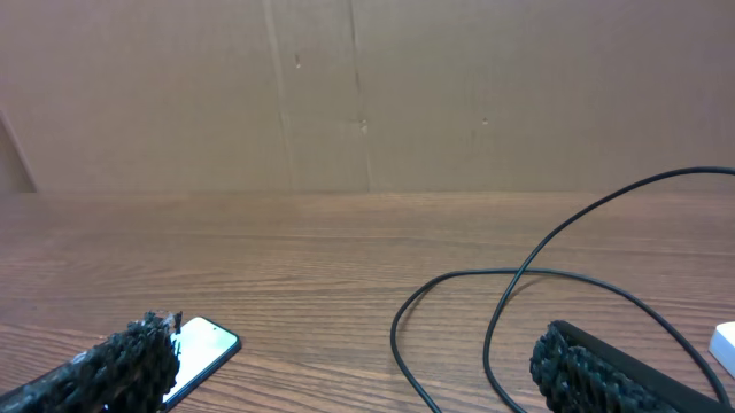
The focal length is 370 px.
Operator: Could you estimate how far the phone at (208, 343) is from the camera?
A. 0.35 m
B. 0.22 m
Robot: A
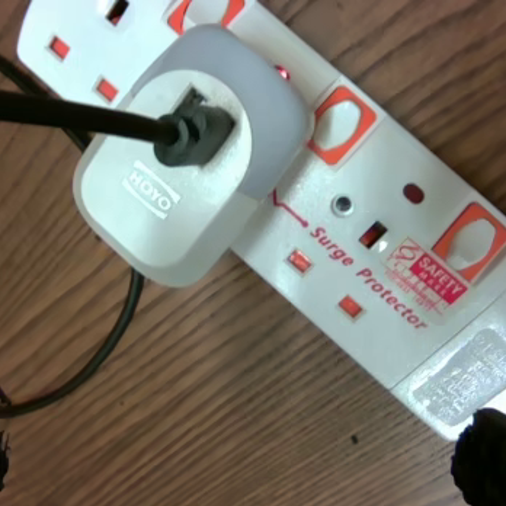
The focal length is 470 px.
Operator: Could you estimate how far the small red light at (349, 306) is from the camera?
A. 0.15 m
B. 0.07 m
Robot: A
